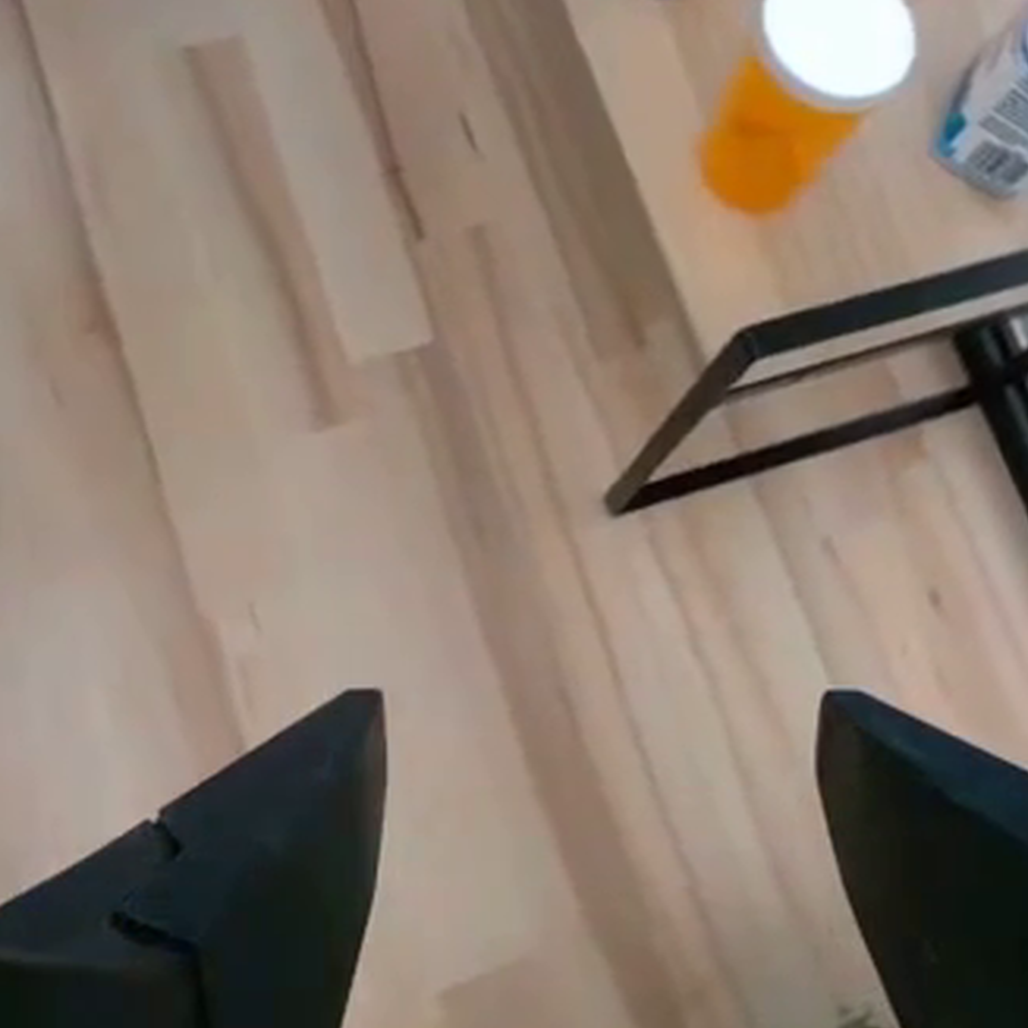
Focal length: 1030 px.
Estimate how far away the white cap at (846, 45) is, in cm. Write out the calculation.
Actual span ≈ 4.4 cm
Opposite edges: (765, 45), (916, 45)
Span in the image = 916 - 765 = 151 px
Depth = focal length * actual span / span in the image = 1030 * 4.4 / 151 = 30.0 cm
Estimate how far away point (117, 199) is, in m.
0.46
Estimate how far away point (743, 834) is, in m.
0.45
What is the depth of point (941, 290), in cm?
30.7
